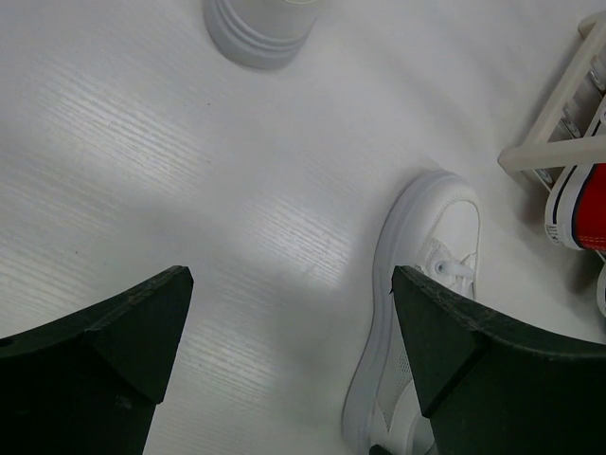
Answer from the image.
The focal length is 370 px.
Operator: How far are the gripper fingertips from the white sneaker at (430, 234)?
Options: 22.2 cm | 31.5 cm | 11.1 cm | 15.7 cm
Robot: 15.7 cm
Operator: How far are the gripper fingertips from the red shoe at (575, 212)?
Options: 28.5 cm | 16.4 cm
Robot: 28.5 cm
